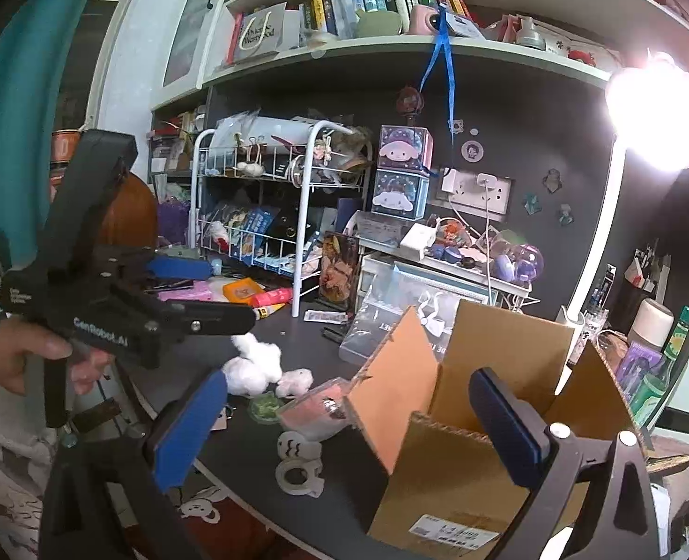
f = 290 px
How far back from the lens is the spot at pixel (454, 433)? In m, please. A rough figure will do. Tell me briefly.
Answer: In this image, the depth of the spot at pixel (454, 433) is roughly 0.11 m.
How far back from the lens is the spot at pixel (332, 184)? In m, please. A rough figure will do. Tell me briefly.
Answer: In this image, the depth of the spot at pixel (332, 184) is roughly 0.56 m.
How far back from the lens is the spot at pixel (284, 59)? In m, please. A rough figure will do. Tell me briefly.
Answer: In this image, the depth of the spot at pixel (284, 59) is roughly 0.46 m.
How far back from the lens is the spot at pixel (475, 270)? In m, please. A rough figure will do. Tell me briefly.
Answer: In this image, the depth of the spot at pixel (475, 270) is roughly 0.45 m.
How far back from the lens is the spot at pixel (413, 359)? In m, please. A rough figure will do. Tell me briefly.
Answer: In this image, the depth of the spot at pixel (413, 359) is roughly 0.23 m.
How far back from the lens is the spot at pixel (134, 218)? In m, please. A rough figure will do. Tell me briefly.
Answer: In this image, the depth of the spot at pixel (134, 218) is roughly 0.38 m.
